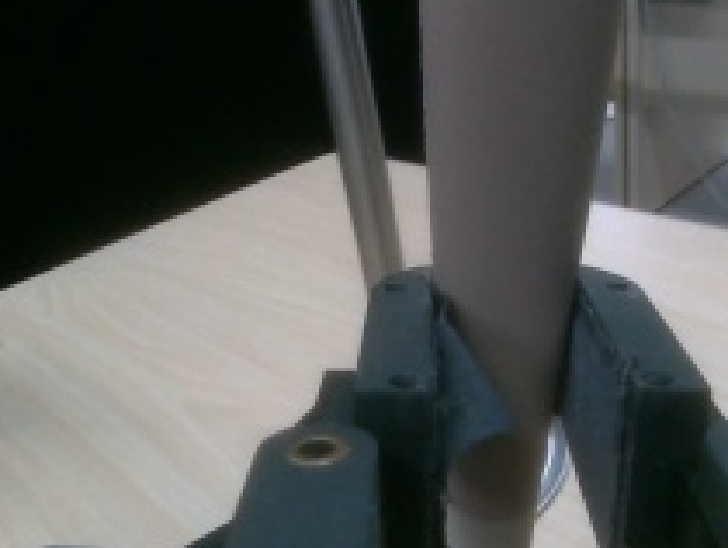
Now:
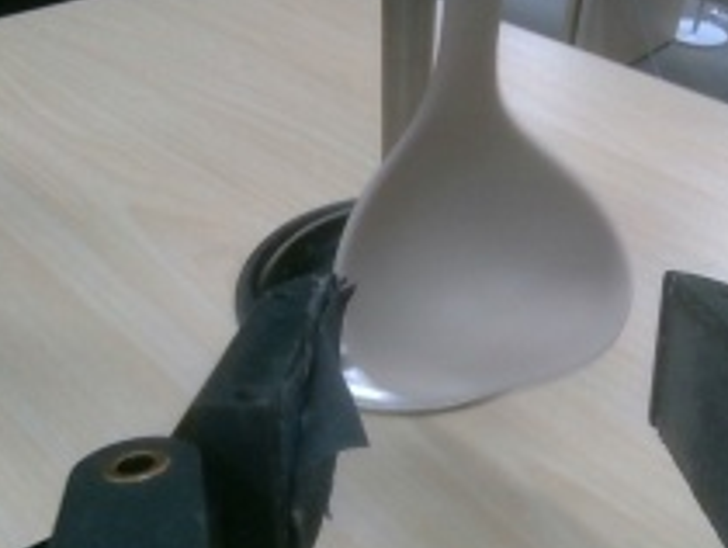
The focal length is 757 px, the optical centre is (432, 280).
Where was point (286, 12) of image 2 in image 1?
[324, 209]
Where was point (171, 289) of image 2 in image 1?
[219, 474]
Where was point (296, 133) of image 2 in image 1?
[330, 318]
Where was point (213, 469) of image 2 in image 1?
on the gripper
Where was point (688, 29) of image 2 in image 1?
out of view
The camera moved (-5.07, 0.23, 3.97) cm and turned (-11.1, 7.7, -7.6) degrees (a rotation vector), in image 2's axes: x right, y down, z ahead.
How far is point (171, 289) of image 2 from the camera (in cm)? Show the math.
Same point in image 1: (219, 474)
Lens distortion: small
With the camera's turn undone = (219, 474) rotated by (11.1, -7.7, 7.6) degrees = (97, 292)
Parallax in x = 97 - 171 = -74 px
Pixels from centre = 97 - 432 = -335 px
Depth = (focal length × move right - pixels from centre × move ahead) / parallax = (757 × (-5.07) - (-335) × 3.97) / (-74) = (-3837.99 - (-1329.95)) / (-74) = -2508.04 / (-74) = 33.9 cm
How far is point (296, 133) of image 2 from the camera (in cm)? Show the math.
Same point in image 1: (330, 318)
Lens distortion: small
With the camera's turn undone = (330, 318) rotated by (11.1, -7.7, 7.6) degrees = (228, 148)
Parallax in x = 228 - 296 = -68 px
Pixels from centre = 228 - 432 = -204 px
Depth = (focal length × move right - pixels from centre × move ahead) / parallax = (757 × (-5.07) - (-204) × 3.97) / (-68) = (-3837.99 - (-809.88)) / (-68) = -3028.11 / (-68) = 44.5 cm
